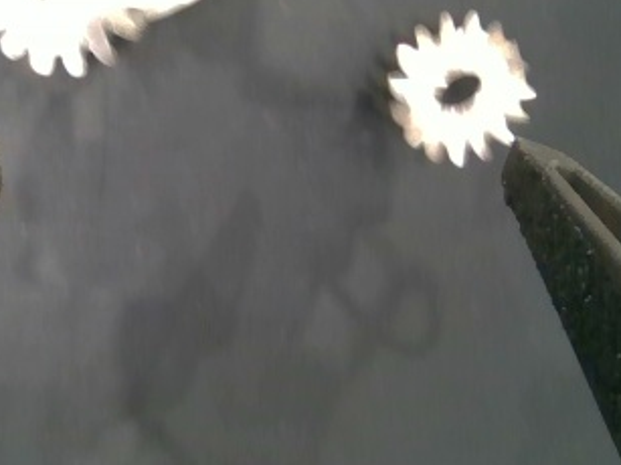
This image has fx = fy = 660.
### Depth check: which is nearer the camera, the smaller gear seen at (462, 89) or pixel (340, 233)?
The smaller gear seen at (462, 89).

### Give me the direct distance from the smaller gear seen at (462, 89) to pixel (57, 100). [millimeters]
132 millimeters.

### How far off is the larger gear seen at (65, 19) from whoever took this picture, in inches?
7.9 inches.

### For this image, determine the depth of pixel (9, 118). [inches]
8.4 inches.

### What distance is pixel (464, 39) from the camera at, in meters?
0.204 meters.

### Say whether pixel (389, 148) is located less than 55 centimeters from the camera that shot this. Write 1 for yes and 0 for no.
1

